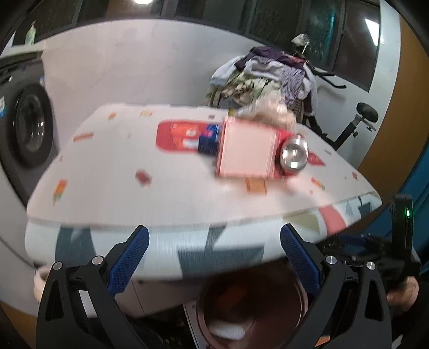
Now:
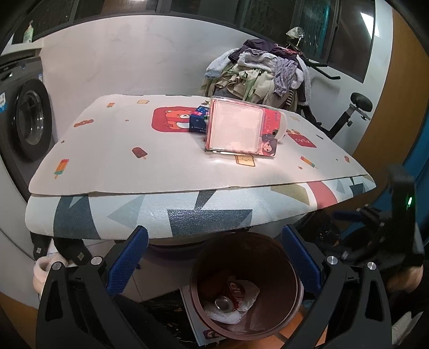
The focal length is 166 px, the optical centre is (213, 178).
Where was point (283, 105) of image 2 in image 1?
hidden
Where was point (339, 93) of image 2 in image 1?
[345, 102]
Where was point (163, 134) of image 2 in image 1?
[168, 154]
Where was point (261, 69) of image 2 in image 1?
[268, 78]
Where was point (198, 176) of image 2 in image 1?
[208, 207]
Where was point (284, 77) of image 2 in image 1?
[291, 87]
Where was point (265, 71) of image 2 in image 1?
[272, 80]
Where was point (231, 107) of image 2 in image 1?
[244, 129]
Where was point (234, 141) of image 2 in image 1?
[245, 166]
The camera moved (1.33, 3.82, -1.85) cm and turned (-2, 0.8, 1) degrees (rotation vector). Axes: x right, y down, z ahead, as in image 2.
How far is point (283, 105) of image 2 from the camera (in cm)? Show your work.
Same point in image 1: hidden, so can't triangulate
Depth by eye ≈ 100.4 cm
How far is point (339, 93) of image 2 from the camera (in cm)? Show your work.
Same point in image 1: (345, 102)
Lens distortion: too large to triangulate
Depth by eye ≈ 104.5 cm
